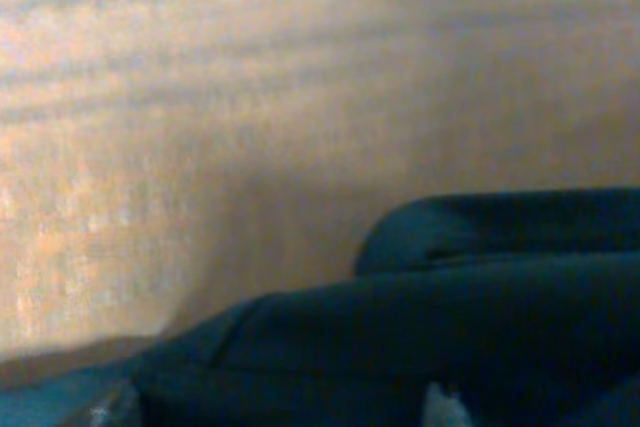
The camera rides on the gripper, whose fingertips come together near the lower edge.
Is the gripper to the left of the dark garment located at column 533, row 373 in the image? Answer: yes
